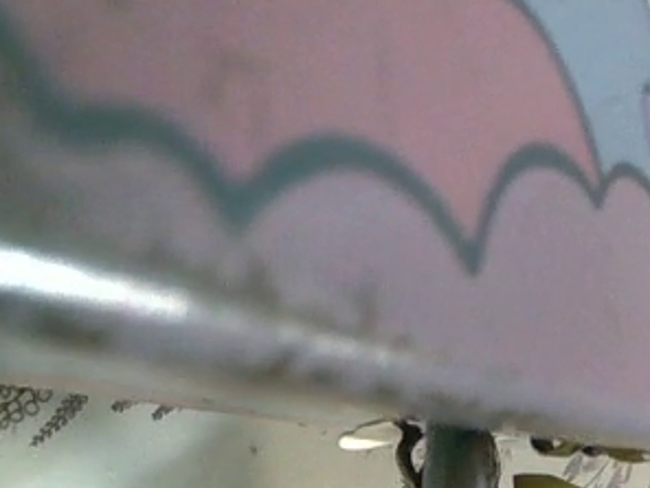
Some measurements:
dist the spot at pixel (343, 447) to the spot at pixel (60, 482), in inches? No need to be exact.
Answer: Approximately 2 inches.
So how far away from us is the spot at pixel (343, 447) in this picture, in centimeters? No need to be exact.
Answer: The depth is 16 centimeters.
